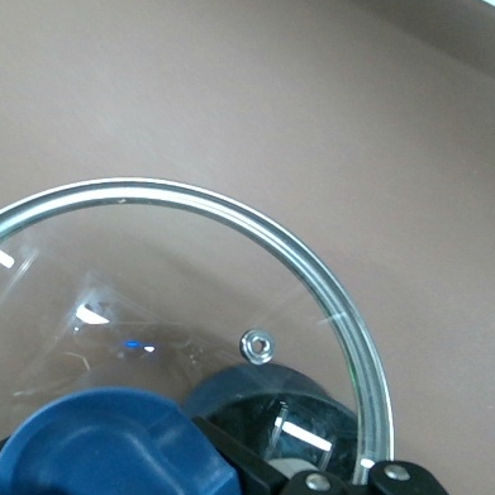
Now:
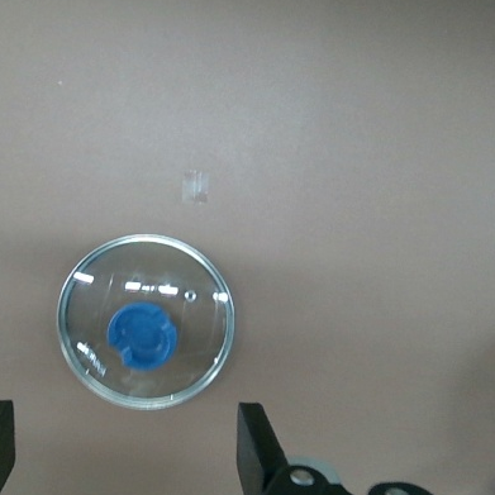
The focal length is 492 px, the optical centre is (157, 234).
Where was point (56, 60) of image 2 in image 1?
out of view
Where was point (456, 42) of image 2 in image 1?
[221, 4]
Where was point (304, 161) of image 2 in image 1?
[28, 65]
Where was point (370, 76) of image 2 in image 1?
[124, 4]
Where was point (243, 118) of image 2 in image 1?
out of view
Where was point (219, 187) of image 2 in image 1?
out of view
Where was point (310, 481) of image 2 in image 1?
on the gripper
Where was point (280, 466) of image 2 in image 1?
on the gripper
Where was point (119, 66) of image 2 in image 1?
out of view
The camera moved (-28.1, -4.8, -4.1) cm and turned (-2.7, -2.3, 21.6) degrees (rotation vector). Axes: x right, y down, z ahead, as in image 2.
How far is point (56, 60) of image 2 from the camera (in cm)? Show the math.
Match in image 1: out of view, so can't triangulate
Estimated depth: about 45.8 cm
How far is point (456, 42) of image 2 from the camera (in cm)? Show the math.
Match in image 1: (221, 4)
Lens distortion: small
With the camera's turn undone = (221, 4) rotated by (2.7, 2.3, -21.6) degrees = (146, -36)
Parallax in x = 146 - 456 = -310 px
Pixels from centre = 146 - 157 = -11 px
Depth = (focal length * move right - pixels from centre * move ahead) / parallax = (492 * (-28.1) - (-11) * (-4.1)) / (-310) = (-13825.2 - 45.1) / (-310) = -13870.3 / (-310) = 44.7 cm
